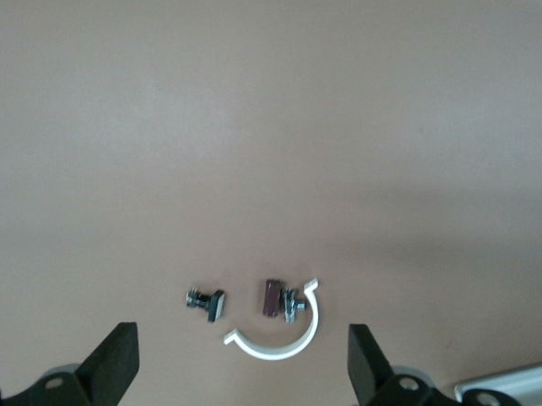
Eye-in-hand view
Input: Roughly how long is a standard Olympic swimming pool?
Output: An Olympic swimming pool is 50 metres long.
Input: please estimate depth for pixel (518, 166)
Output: 590 mm.
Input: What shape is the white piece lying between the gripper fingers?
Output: A curved arc
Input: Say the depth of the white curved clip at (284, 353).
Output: 634 mm.
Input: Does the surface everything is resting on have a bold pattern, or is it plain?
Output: Plain and smooth
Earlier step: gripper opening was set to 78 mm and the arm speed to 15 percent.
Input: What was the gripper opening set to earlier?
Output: The gripper opening was set to 78 mm.
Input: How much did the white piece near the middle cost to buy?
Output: I can't tell its price from the photo.
